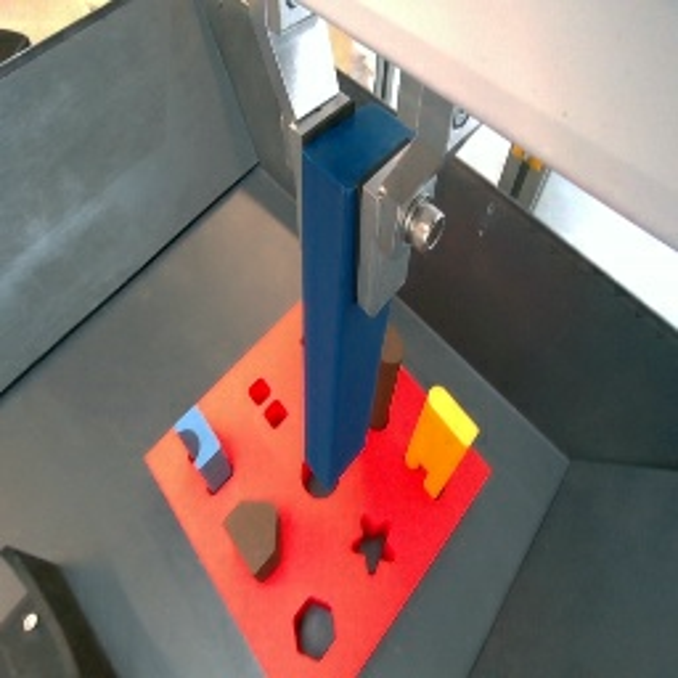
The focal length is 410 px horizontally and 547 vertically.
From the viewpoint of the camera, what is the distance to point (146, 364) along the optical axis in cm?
47.9

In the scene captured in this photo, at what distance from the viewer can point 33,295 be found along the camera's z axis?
1.533 ft

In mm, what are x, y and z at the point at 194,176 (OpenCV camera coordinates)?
(-184, -165, 555)

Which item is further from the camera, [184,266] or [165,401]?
[184,266]

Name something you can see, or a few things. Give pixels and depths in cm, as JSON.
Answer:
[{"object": "bar", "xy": [340, 319], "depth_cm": 14.9}]

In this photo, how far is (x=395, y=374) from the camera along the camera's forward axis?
32.7cm

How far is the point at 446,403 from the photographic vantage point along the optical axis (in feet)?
0.983

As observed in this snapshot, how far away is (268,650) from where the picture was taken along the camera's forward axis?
326 mm

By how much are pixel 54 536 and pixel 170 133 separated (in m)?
0.379

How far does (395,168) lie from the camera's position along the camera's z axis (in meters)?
0.113

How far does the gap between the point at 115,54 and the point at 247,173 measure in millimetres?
192

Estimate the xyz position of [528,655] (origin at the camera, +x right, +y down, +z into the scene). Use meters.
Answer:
(0.164, 0.198, 0.341)

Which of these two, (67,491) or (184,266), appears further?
(184,266)

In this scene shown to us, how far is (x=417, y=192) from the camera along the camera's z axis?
10.9cm

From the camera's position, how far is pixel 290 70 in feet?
0.397

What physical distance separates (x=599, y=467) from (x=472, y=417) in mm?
126

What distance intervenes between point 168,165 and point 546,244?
1.491ft

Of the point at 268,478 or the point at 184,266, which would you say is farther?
the point at 184,266
